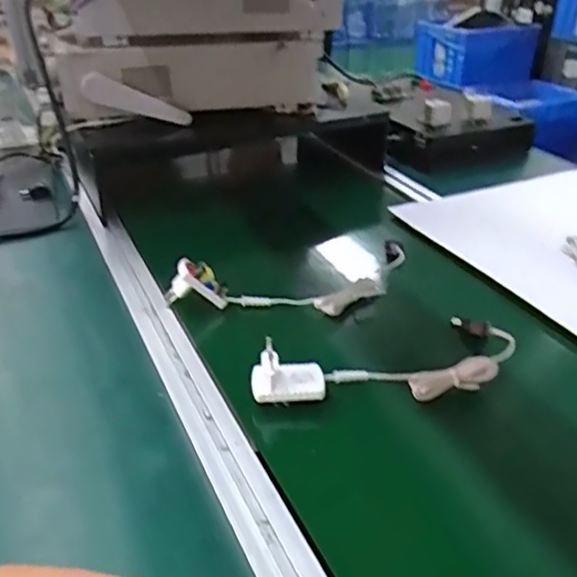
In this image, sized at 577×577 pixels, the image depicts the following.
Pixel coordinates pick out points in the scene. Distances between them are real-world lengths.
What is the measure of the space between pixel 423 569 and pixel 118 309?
0.39 meters

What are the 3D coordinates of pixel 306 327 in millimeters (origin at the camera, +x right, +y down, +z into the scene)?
(19, 41, 661)

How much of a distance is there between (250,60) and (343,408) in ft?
1.86

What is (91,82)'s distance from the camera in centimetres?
79.2

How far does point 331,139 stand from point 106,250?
396mm

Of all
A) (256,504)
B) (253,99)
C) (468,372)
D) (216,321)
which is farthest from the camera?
(253,99)

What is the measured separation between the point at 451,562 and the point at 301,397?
232mm

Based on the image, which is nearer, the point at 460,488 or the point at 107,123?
the point at 460,488

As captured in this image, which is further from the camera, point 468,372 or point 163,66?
point 163,66

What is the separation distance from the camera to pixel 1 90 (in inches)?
49.65

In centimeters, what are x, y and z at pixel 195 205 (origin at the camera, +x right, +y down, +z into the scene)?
(-13.8, -12.4, 91.6)

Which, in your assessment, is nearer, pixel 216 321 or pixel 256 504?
pixel 256 504

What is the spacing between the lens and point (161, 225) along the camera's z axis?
890mm

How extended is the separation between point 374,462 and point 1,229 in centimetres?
56.5

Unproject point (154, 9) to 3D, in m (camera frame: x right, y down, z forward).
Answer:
(-0.182, -0.378, 0.834)

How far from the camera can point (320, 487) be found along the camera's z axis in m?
0.55

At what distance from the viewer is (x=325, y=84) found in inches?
43.22

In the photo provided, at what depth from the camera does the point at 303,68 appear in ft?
3.07

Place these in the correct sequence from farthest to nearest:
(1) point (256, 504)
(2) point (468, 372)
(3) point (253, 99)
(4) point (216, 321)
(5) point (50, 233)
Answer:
(3) point (253, 99)
(5) point (50, 233)
(4) point (216, 321)
(2) point (468, 372)
(1) point (256, 504)

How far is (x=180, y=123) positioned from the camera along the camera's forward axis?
87.9cm

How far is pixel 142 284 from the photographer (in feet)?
2.29

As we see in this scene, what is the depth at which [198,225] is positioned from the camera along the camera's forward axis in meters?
0.91

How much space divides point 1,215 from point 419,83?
92.4 cm
